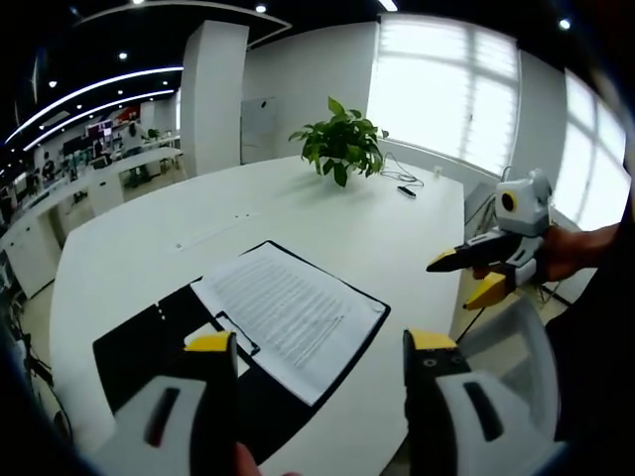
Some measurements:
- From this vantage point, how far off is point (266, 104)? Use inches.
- It's roughly 106.2in from the lens.
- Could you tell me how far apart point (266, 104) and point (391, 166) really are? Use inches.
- About 93.2in.
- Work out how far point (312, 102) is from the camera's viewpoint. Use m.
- Around 2.396m.
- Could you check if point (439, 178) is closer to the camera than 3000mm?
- Yes
